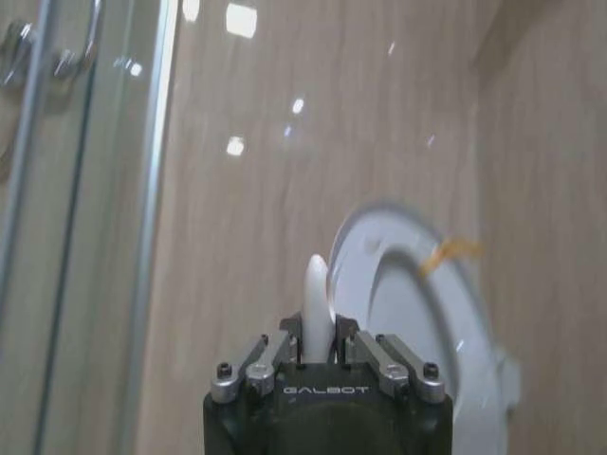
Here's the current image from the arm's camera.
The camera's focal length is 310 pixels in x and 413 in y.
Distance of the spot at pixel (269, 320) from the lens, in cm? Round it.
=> 87 cm
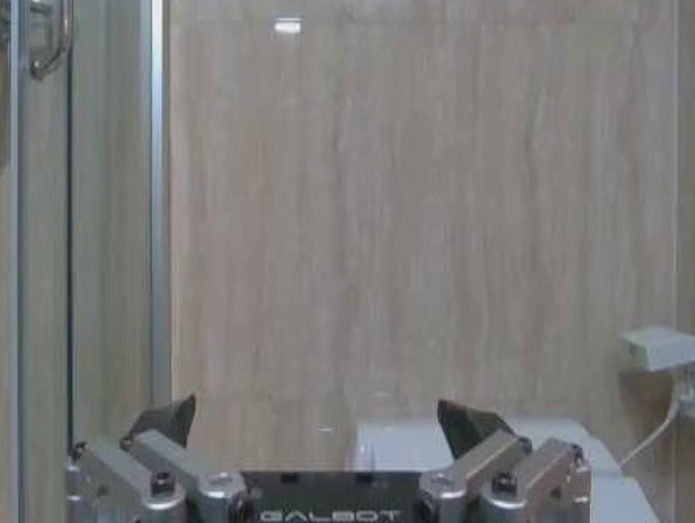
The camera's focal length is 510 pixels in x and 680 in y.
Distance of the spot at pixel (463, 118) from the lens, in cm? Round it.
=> 107 cm
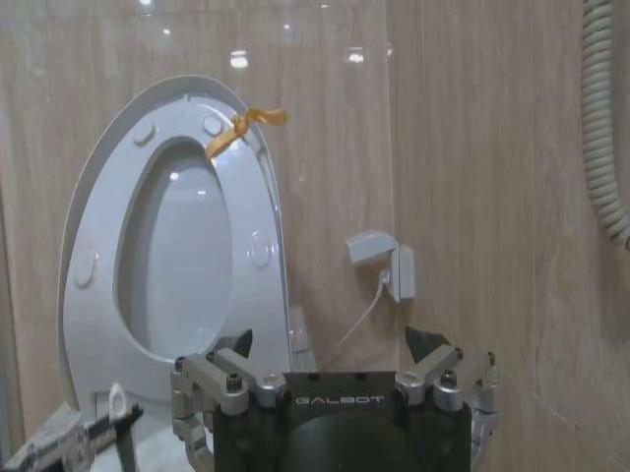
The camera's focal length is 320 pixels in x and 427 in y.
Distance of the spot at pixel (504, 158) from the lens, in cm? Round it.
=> 41 cm
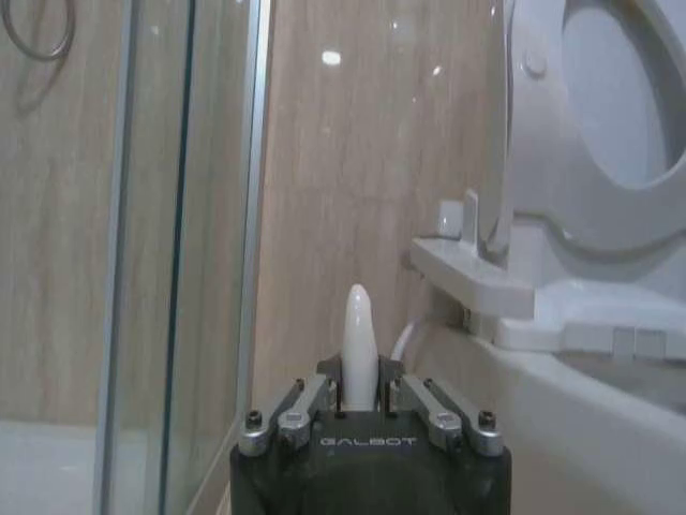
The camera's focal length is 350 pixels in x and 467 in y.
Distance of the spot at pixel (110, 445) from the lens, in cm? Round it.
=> 32 cm
